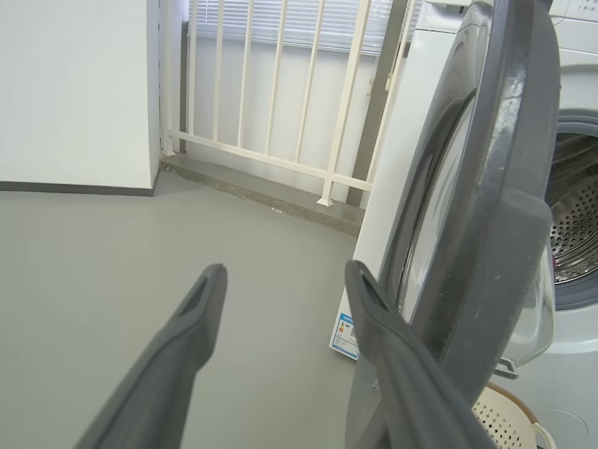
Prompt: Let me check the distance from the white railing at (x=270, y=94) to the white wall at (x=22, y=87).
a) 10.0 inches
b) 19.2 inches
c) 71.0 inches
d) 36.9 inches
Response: d)

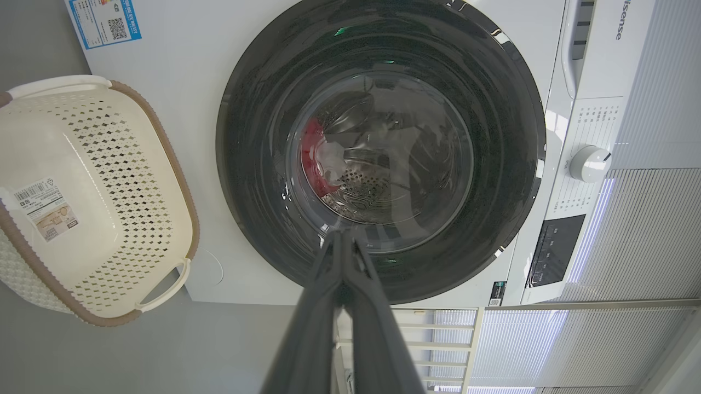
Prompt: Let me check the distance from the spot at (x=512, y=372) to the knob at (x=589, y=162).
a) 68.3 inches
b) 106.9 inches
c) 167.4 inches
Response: a)

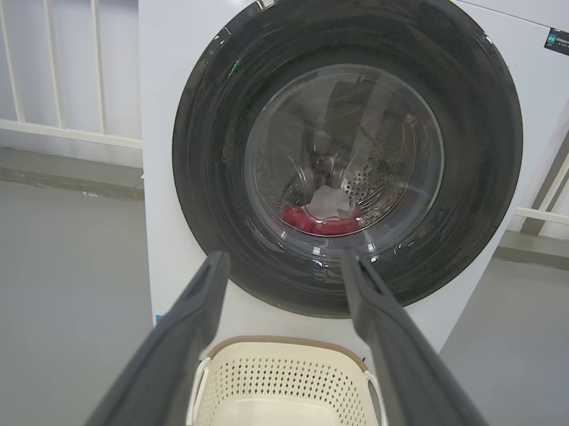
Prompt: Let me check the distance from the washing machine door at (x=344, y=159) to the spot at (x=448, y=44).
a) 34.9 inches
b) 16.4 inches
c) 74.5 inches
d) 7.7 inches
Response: d)

